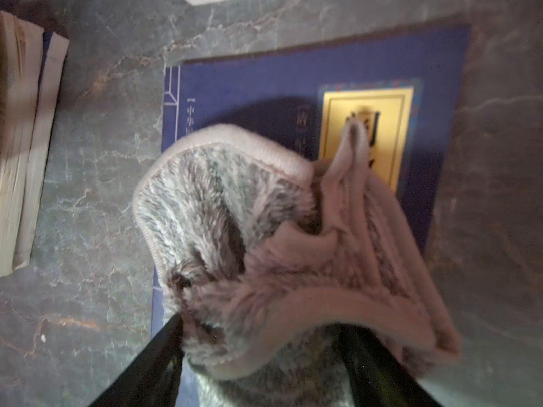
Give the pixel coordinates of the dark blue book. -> (257, 88)
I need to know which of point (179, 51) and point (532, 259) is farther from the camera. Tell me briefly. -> Of the two, point (179, 51) and point (532, 259), the farther is point (179, 51).
